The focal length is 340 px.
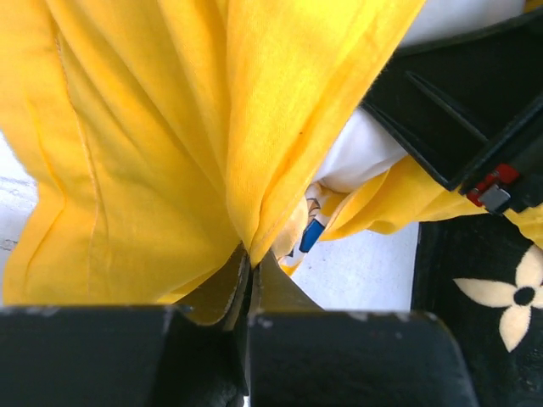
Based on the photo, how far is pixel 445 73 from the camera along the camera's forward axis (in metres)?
0.138

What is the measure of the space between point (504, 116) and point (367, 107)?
0.054 meters

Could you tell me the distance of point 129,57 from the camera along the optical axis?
12.7cm

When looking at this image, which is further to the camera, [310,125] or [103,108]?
[103,108]

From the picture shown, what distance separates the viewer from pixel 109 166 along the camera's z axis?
0.153 meters

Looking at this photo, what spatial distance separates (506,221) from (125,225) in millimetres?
390

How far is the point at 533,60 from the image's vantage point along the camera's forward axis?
0.117 m

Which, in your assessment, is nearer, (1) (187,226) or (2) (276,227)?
(2) (276,227)

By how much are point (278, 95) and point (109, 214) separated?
0.343 feet

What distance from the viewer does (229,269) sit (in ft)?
0.343

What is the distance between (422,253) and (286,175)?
377 millimetres

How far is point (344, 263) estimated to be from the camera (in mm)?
340

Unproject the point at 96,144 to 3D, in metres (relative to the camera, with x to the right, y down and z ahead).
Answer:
(-0.078, -0.027, 0.151)

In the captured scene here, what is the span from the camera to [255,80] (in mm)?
103

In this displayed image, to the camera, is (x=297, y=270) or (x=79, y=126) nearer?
(x=79, y=126)

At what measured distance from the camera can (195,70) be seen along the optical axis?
11.4 cm

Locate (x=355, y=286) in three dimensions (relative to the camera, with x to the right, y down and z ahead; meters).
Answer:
(0.096, 0.088, 0.358)

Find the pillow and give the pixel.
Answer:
(365, 153)
